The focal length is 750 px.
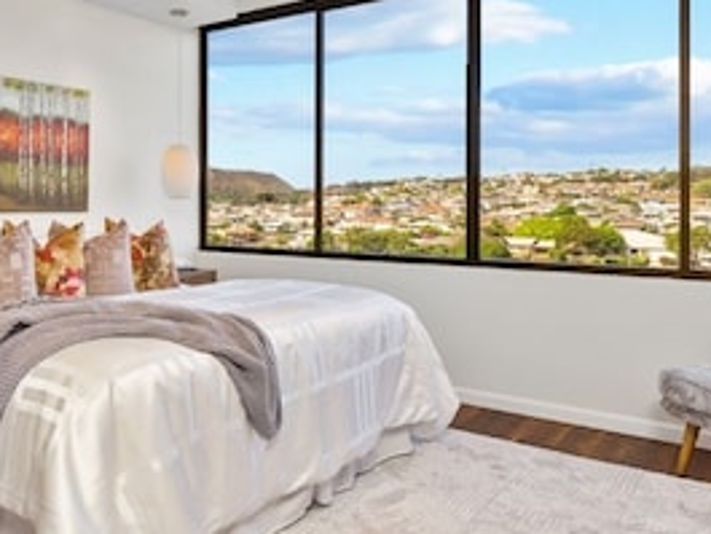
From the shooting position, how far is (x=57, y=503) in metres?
1.90

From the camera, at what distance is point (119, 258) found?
3.93 m

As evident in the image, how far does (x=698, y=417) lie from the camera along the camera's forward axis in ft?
11.5

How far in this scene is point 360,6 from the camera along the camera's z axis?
200 inches

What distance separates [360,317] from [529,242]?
1675 millimetres

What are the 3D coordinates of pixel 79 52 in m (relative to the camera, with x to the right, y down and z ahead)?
(-1.79, -1.39, 4.50)

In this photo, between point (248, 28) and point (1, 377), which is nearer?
point (1, 377)

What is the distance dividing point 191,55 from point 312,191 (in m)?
1.48

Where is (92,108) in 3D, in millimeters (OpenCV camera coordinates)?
(-1738, -1046, 4631)

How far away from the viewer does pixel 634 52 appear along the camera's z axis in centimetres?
435

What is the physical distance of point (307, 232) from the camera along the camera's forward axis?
17.6ft

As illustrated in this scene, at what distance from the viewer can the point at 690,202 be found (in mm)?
4276

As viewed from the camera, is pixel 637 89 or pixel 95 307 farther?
pixel 637 89

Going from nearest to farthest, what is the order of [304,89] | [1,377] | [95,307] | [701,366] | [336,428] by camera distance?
[1,377] → [95,307] → [336,428] → [701,366] → [304,89]

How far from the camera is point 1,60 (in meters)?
3.95

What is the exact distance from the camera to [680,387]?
356 cm

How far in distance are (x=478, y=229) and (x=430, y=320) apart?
2.07 ft

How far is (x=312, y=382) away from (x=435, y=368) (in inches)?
38.2

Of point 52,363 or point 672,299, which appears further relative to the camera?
point 672,299

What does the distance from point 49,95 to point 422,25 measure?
2.41 m

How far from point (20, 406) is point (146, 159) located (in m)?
3.38

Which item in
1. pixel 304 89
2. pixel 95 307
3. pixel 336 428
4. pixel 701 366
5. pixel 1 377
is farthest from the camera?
pixel 304 89

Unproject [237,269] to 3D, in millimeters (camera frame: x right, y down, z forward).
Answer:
(-910, 14, 5549)
